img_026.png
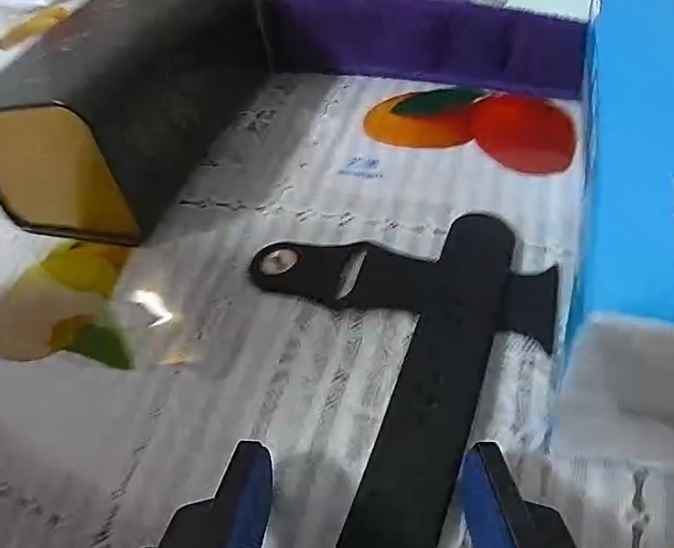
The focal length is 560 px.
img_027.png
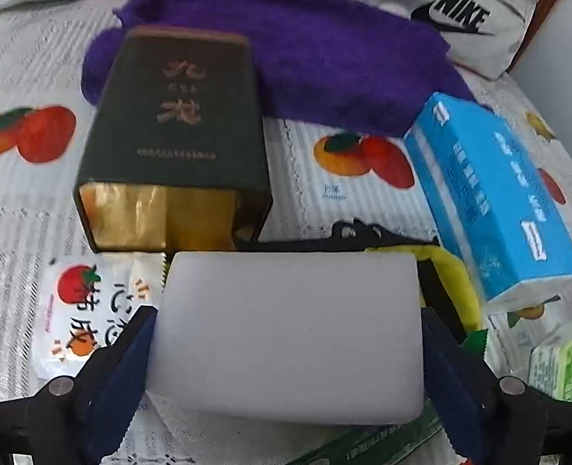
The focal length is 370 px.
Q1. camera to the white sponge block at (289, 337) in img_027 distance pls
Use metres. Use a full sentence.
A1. Looking through the camera, the white sponge block at (289, 337) in img_027 is about 0.100 m away.

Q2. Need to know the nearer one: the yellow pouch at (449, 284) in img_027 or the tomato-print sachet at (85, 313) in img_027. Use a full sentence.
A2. From the camera's viewpoint, the closer of the yellow pouch at (449, 284) in img_027 and the tomato-print sachet at (85, 313) in img_027 is the tomato-print sachet.

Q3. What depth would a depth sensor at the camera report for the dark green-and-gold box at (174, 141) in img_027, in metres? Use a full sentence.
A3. The estimated depth of the dark green-and-gold box at (174, 141) in img_027 from the camera is 0.136 m.

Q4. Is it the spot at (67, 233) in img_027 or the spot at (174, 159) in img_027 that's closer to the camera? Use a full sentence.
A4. Of the spot at (67, 233) in img_027 and the spot at (174, 159) in img_027, the camera is closer to the spot at (174, 159) in img_027.

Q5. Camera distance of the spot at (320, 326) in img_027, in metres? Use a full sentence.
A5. The spot at (320, 326) in img_027 has a depth from the camera of 0.100 m.

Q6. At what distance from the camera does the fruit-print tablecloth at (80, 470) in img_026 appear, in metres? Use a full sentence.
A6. The range from the camera to the fruit-print tablecloth at (80, 470) in img_026 is 0.135 m.

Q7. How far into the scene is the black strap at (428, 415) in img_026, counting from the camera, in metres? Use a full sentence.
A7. The depth of the black strap at (428, 415) in img_026 is 0.132 m.

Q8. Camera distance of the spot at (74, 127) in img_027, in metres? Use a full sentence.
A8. The camera depth at the spot at (74, 127) in img_027 is 0.199 m.

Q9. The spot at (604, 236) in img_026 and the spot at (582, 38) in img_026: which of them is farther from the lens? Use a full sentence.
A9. Between the spot at (604, 236) in img_026 and the spot at (582, 38) in img_026, the object deeper in the scene is the spot at (582, 38) in img_026.

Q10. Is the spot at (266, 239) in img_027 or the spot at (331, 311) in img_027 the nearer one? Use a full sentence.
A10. Measured from the camera, the closer of the spot at (266, 239) in img_027 and the spot at (331, 311) in img_027 is the spot at (331, 311) in img_027.

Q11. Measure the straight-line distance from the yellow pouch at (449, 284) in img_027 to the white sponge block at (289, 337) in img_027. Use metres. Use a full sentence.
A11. The real-world distance between the yellow pouch at (449, 284) in img_027 and the white sponge block at (289, 337) in img_027 is approximately 0.117 m.

